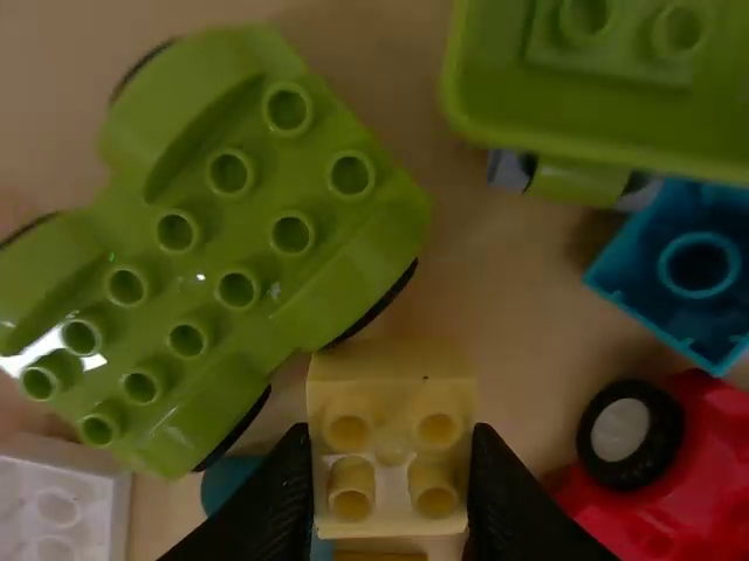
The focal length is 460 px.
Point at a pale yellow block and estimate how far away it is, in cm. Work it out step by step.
Pixel: (391, 403)
Endpoints: (390, 342), (396, 536)
Size in the image = sqrt((396 - 390)^2 + (536 - 342)^2) = 194 px
Real size ≈ 4.0 cm
Depth = focal length * real size / size in the image = 460 * 4.0 / 194 = 9.5 cm
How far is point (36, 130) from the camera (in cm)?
10.8
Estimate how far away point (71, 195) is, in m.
0.111
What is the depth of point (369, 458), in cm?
8.9
